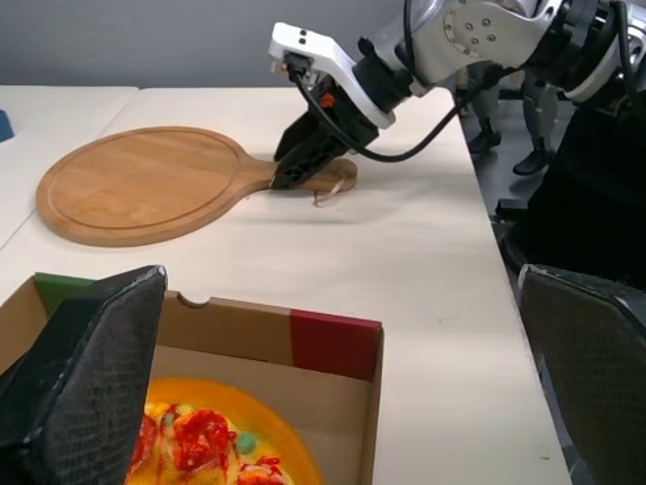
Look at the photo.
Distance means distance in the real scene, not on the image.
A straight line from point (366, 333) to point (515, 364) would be 10 cm long.
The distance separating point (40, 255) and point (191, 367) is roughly 18 cm.
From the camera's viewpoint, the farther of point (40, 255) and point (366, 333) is point (40, 255).
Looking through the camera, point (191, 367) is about 31 cm away.
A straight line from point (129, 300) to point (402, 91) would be 36 cm long.
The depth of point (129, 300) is 8 cm.
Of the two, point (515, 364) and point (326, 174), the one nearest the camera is point (515, 364).
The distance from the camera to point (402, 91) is 40 cm.
